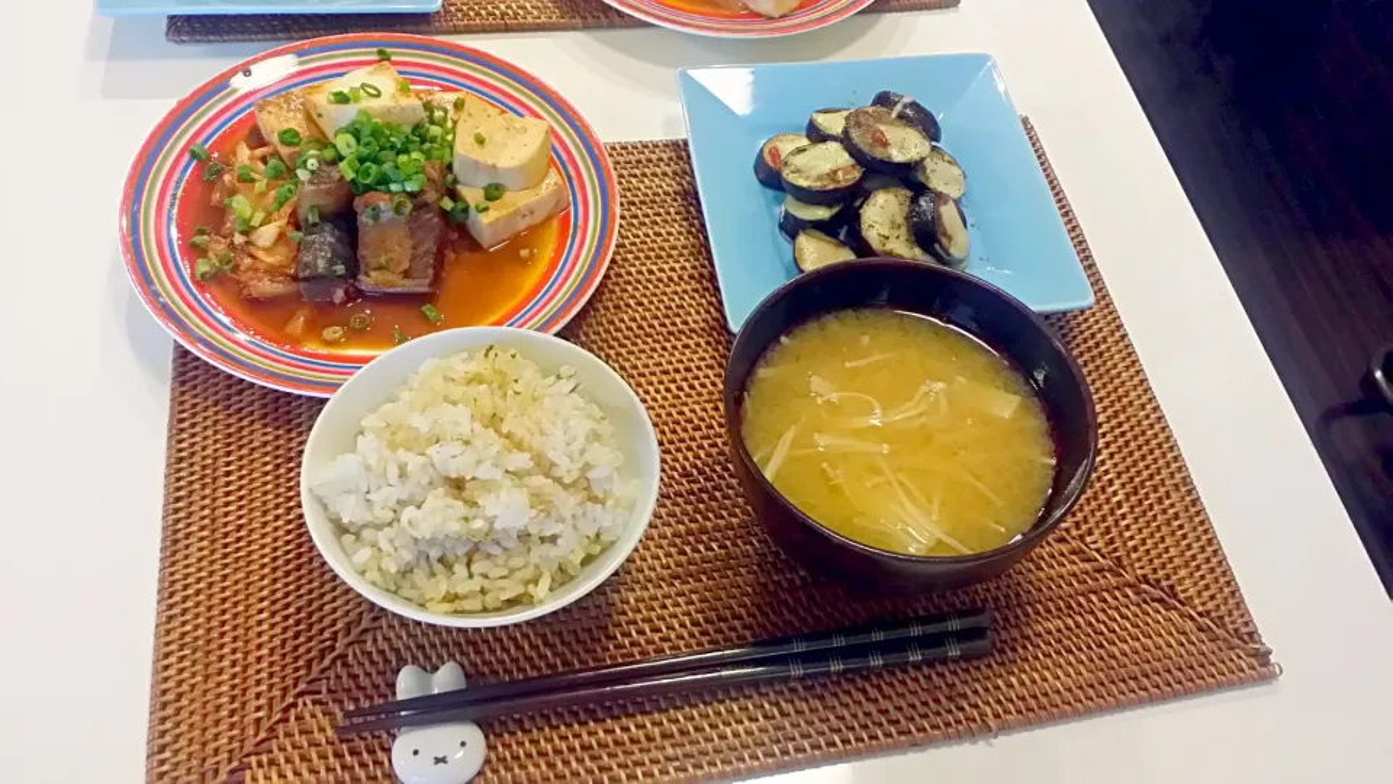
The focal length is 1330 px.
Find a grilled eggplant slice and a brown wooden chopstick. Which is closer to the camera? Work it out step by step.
Grilled eggplant slice: pixel (820, 174), depth ≈ 54.7 cm
Brown wooden chopstick: pixel (697, 681), depth ≈ 44.5 cm
Compare the depths: 44.5 < 54.7
Closer to the camera: brown wooden chopstick
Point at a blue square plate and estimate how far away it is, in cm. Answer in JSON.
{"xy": [968, 135], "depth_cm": 59.2}
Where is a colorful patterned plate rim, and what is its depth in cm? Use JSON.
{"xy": [308, 68], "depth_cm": 57.1}
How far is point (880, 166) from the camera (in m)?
0.551
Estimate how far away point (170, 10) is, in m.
0.583
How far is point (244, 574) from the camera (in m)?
0.459
